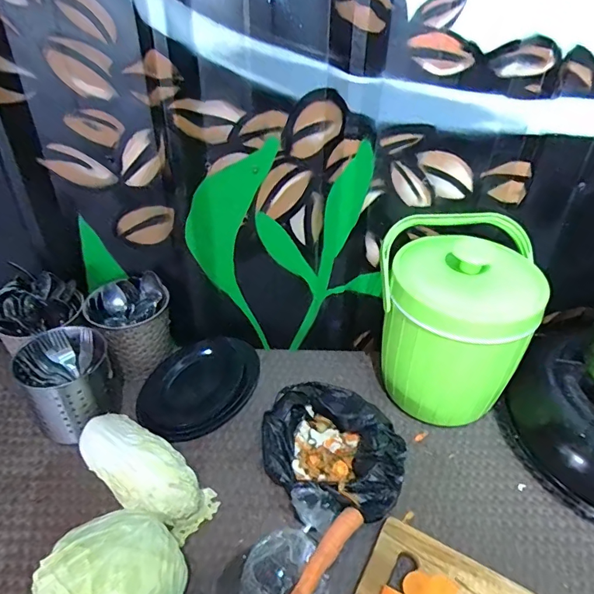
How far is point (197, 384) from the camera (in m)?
0.77
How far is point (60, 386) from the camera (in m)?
0.64
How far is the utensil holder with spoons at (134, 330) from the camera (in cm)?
78.1
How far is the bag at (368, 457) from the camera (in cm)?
66.1
